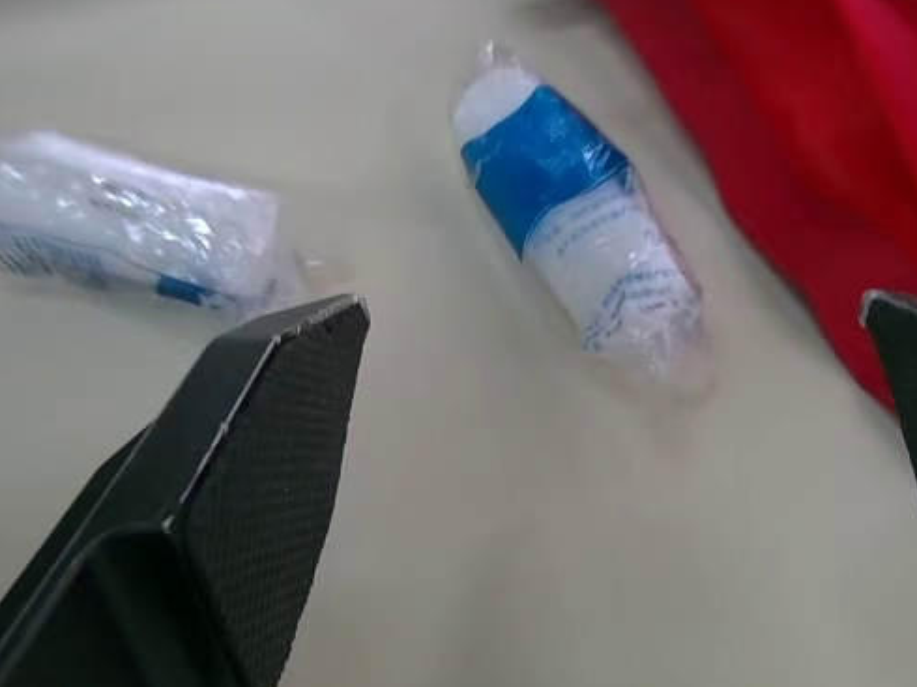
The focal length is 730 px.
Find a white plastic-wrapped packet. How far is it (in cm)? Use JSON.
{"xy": [562, 193], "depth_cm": 18.1}
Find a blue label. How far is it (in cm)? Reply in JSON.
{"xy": [545, 156], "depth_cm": 18.4}
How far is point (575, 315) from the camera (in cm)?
18.2
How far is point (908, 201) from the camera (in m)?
0.21
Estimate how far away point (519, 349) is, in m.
0.18
